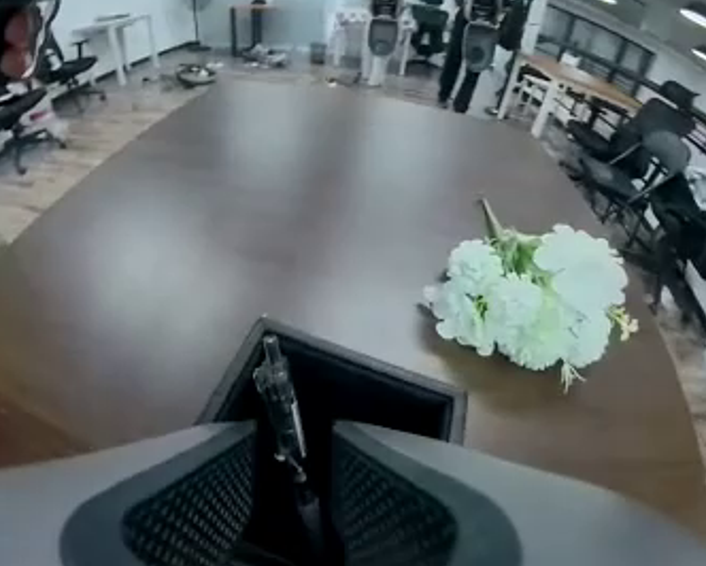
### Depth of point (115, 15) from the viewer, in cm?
It's 286.0 cm away.

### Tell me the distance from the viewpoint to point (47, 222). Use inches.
About 13.7 in from the camera.

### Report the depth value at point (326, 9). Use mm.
4073 mm or so.

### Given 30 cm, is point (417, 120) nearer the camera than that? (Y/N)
N

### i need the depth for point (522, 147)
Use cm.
The depth is 78.1 cm.

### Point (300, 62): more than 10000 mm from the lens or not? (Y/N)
N

